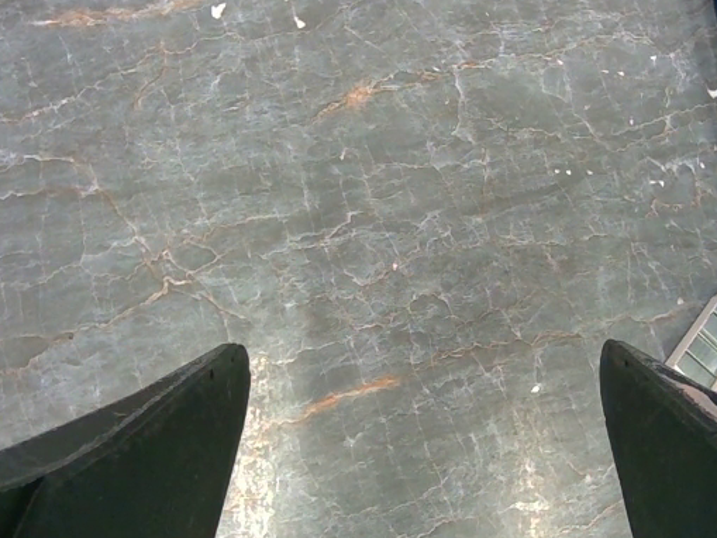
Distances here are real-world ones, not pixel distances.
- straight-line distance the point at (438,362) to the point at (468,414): 3.3 cm
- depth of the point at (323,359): 33.8 cm
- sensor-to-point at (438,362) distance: 33.9 cm
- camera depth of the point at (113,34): 36.6 cm
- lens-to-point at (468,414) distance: 33.5 cm
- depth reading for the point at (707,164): 36.3 cm
